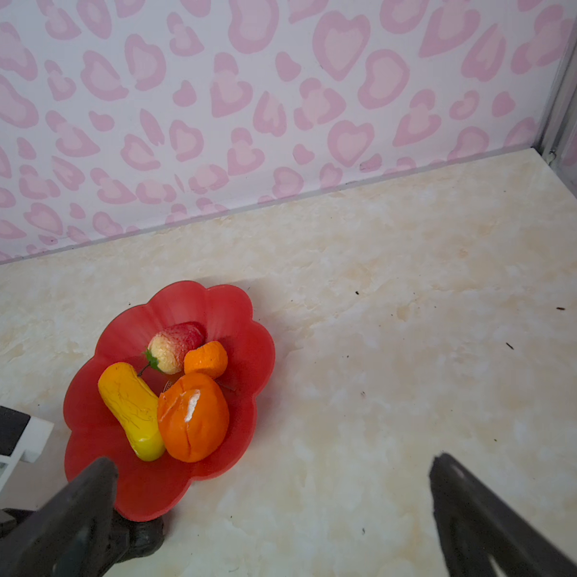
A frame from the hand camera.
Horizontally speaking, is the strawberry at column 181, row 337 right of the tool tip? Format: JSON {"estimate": false}
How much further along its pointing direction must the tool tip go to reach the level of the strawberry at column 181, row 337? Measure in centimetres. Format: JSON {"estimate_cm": 27.8}
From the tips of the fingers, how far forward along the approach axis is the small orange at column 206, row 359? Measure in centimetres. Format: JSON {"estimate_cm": 23.4}
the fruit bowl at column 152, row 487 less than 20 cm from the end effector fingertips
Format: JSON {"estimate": false}
